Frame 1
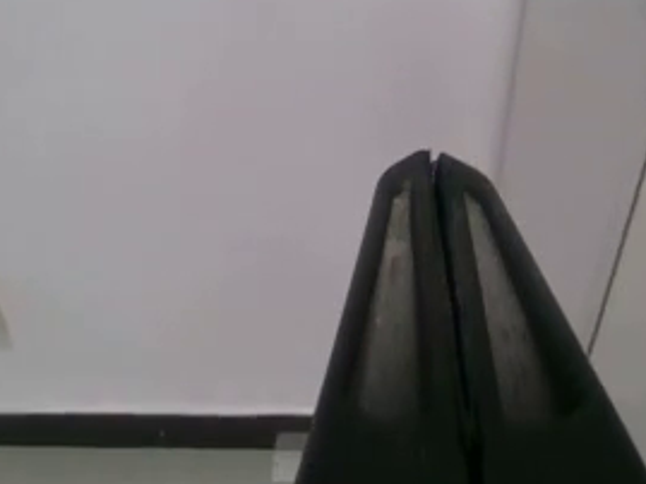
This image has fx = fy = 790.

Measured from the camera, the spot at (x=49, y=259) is 73 cm away.
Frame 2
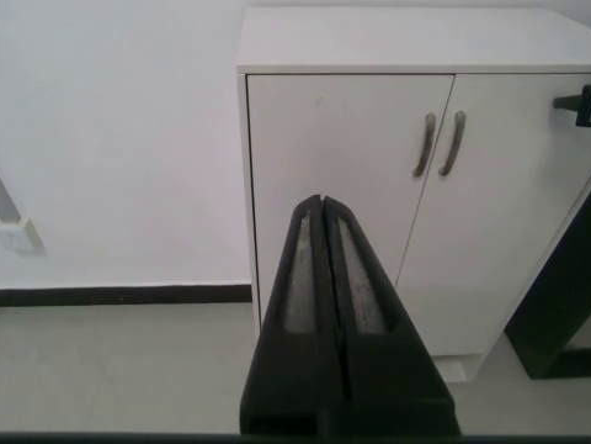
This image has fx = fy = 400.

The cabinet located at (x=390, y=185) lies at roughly 51 cm from the camera.
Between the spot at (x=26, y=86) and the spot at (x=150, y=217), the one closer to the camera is the spot at (x=26, y=86).
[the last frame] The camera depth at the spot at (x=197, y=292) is 97 cm.
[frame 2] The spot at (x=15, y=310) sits 97 cm from the camera.
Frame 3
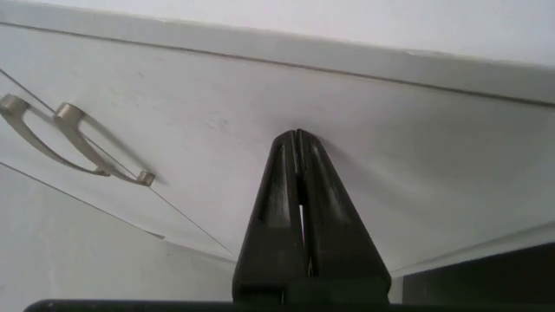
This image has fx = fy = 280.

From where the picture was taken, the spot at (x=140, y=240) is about 91 cm away.
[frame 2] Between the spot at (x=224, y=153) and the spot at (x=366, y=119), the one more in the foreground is the spot at (x=366, y=119).
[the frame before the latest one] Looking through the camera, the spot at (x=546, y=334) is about 81 cm away.
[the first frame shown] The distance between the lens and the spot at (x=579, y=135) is 39 cm.
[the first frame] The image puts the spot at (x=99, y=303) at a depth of 76 cm.
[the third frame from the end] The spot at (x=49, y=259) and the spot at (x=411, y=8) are 40 cm apart.
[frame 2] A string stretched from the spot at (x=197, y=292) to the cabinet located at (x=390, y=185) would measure 63 cm.
